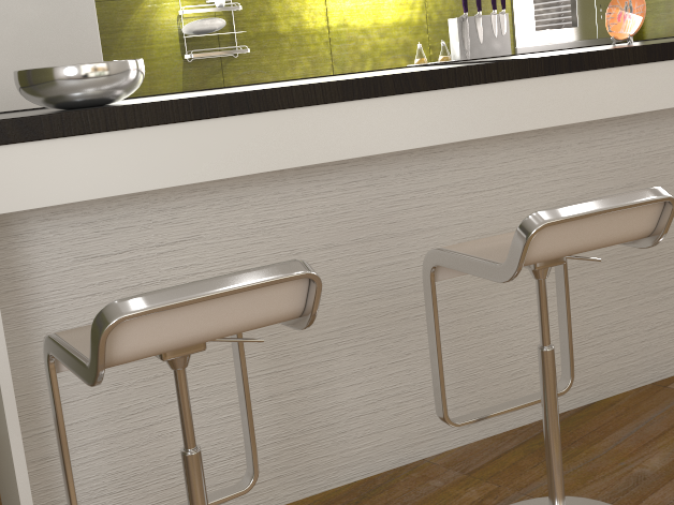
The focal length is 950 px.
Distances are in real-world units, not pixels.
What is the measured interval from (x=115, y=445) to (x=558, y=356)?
4.56 feet

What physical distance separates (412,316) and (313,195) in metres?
0.48

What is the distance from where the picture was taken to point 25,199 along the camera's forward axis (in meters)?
2.04

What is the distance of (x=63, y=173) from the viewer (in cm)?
207

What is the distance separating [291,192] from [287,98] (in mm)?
339

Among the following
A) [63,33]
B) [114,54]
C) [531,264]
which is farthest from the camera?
[114,54]

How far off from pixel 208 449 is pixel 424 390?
0.66 meters

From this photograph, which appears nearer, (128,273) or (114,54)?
(128,273)

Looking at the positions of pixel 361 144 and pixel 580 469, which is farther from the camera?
pixel 580 469

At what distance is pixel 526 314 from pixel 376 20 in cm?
194

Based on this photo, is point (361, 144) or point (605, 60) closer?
point (361, 144)

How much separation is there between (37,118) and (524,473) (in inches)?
62.8

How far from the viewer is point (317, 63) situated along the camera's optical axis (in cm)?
424

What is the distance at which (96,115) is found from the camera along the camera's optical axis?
2071mm

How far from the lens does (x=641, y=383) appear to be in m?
3.18

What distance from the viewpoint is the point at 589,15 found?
486 cm

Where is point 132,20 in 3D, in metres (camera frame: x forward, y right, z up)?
(3.87, -0.83, 0.94)

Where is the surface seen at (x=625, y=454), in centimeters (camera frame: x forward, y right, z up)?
(270, 82, -57)

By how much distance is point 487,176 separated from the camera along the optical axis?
2.79 metres

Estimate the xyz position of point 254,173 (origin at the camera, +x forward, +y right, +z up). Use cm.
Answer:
(225, -19, 19)

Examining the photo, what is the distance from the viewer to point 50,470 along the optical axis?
235 centimetres

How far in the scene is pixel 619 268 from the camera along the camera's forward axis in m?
3.07

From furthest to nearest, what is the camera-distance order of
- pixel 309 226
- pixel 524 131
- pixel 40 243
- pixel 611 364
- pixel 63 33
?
pixel 63 33 > pixel 611 364 > pixel 524 131 > pixel 309 226 > pixel 40 243
